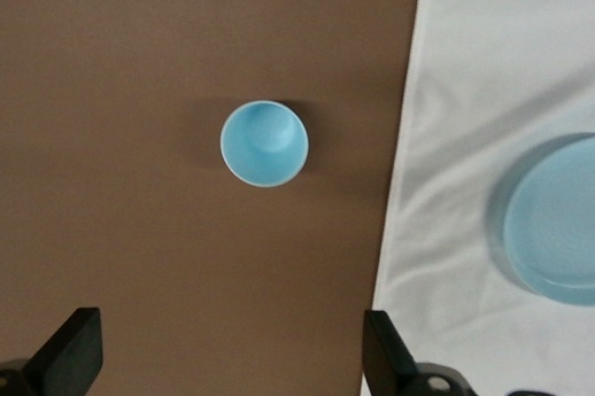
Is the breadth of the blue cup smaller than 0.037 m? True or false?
False.

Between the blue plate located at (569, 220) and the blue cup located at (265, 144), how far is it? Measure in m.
Roughly 0.325 m.

